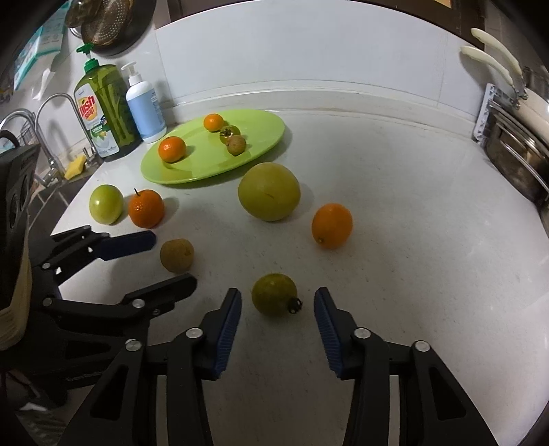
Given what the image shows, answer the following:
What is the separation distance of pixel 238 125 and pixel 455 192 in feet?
1.127

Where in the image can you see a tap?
(75,107)

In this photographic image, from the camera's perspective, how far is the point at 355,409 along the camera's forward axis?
0.043 m

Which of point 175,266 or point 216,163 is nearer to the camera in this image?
point 175,266

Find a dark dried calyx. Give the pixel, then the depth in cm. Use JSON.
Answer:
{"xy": [294, 305], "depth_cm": 12.0}

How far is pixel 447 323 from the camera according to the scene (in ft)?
0.369

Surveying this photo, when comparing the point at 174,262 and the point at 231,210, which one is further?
the point at 231,210

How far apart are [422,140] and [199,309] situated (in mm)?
408

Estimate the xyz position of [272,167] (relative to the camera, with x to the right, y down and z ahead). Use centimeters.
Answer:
(-0.4, -5.4, 16.2)

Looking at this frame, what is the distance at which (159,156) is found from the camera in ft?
0.883

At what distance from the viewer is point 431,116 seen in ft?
1.016

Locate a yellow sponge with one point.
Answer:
[76,166]

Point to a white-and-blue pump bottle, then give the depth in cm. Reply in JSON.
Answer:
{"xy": [145, 109], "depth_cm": 29.1}

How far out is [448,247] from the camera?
0.500ft

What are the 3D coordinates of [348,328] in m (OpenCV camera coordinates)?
(0.030, 0.039, 0.080)

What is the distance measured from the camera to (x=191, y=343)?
0.068 m

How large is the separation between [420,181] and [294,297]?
21.5 centimetres

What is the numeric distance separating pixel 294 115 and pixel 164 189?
10.34 inches

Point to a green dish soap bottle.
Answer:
[106,109]

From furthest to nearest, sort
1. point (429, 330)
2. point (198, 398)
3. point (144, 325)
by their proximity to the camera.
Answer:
point (429, 330), point (144, 325), point (198, 398)

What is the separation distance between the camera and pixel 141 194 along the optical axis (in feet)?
0.584

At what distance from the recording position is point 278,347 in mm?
122
